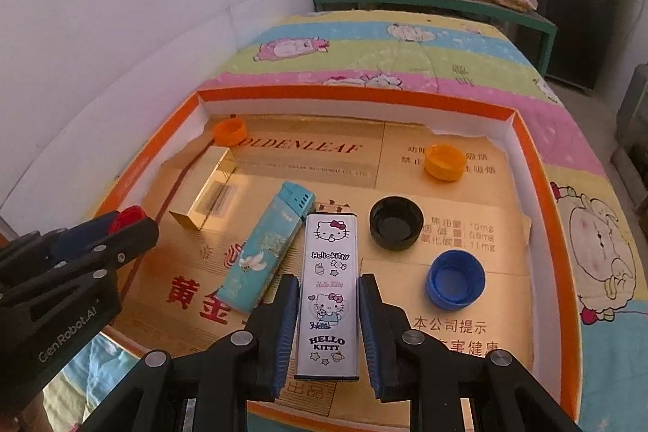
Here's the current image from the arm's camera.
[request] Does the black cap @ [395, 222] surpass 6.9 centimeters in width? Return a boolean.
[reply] False
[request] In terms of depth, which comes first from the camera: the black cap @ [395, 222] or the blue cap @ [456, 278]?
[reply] The blue cap.
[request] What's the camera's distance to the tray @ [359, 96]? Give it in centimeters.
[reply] Approx. 22.8 centimeters.
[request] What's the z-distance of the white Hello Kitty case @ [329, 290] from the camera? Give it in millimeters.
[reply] Approx. 118 millimeters.
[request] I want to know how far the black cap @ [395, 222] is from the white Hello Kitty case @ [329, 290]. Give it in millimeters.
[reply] Approx. 65 millimeters.
